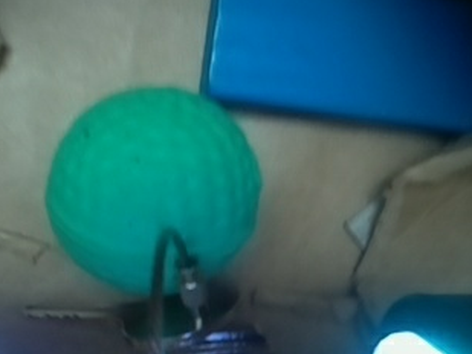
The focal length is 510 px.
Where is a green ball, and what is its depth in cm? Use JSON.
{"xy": [151, 185], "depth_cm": 8.2}
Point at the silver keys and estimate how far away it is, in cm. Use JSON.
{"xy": [210, 353], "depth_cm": 9.0}
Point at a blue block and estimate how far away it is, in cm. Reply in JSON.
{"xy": [347, 45], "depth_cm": 10.4}
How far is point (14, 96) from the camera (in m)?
0.112
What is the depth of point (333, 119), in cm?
11.0
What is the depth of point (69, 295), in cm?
11.5
